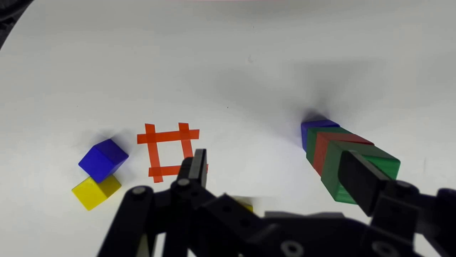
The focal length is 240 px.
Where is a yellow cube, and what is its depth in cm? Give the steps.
Pixel: (92, 196)
Endpoints: (88, 177), (105, 200)
Size in pixels = √((105 - 88)² + (200 - 177)²) = 29 px
Actual size ≈ 4.9 cm
Depth = focal length · actual size / size in pixels = 240 · 4.9 / 29 = 40.6 cm
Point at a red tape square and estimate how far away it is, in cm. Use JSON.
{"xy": [153, 154], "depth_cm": 45.7}
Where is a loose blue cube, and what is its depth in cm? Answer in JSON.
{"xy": [102, 162], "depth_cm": 41.6}
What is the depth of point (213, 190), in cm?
46.0
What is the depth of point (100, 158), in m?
0.414
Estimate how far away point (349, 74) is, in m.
0.398
